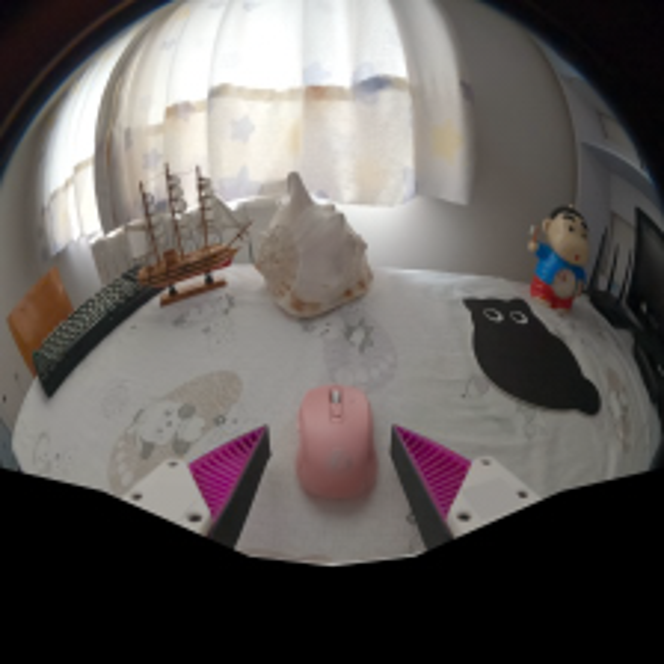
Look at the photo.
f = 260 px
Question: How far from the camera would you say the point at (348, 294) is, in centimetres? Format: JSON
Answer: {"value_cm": 39}

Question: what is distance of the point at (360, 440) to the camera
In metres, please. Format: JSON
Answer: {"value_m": 0.18}

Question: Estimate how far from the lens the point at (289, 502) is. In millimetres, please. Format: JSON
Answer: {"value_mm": 166}

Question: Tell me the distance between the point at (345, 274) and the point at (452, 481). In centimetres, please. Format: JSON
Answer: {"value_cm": 31}

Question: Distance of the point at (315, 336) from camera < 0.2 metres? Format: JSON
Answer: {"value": false}

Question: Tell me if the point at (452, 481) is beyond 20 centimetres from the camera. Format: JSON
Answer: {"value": false}

